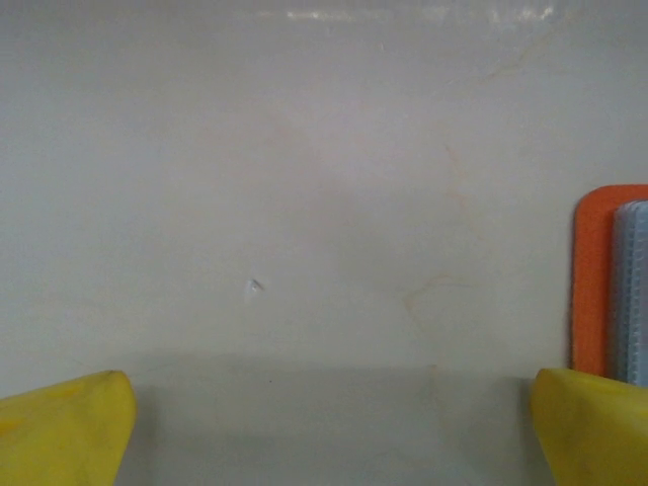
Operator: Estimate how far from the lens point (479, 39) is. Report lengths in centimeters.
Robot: Roughly 9.7 centimeters
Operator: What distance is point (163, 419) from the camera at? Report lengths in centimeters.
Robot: Roughly 10.8 centimeters
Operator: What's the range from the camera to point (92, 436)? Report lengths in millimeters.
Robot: Roughly 80 millimeters
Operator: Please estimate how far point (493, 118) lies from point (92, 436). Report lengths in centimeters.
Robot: Roughly 11.4 centimeters
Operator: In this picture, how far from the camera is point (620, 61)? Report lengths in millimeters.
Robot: Roughly 94 millimeters
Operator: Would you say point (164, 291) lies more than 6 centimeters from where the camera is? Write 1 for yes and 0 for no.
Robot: 1
